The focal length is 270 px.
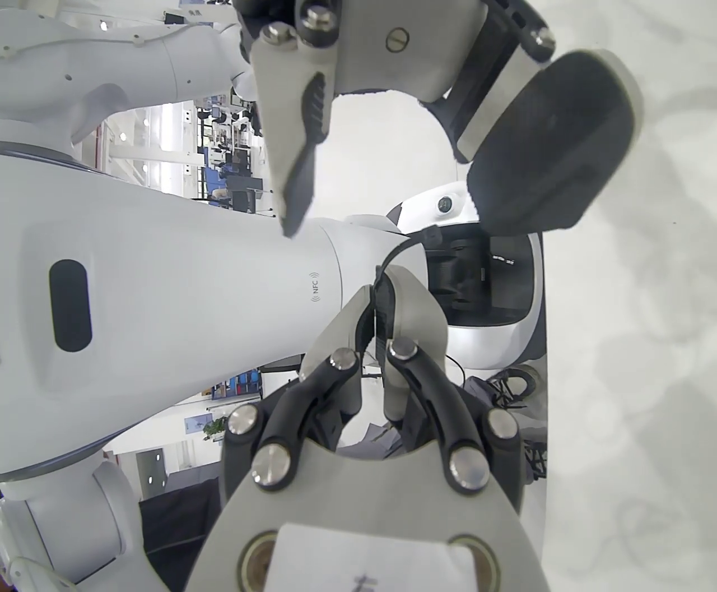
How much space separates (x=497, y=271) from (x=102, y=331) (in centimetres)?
81.6

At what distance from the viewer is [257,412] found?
0.073 metres

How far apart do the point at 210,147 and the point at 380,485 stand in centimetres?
554.6

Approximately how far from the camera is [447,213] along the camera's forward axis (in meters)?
0.769

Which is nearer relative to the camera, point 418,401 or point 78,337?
point 418,401

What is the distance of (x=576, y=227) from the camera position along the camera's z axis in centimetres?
23.3

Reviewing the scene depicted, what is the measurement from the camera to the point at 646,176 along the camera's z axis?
0.609 feet

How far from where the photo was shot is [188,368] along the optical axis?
0.261 metres

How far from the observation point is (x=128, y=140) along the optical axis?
4.298m

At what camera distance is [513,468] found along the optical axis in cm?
6.1

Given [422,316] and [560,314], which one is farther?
[560,314]

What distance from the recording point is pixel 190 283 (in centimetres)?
25.7

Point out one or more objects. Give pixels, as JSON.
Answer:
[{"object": "black zip tie", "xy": [399, 250]}]

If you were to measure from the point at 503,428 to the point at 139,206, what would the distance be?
31.8 centimetres

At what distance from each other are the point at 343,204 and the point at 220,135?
355.8cm

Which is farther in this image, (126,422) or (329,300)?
(329,300)

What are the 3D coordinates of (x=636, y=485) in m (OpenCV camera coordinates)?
(0.229, 0.162, 0.194)

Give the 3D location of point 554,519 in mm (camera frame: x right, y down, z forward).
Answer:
(205, 241, 257)
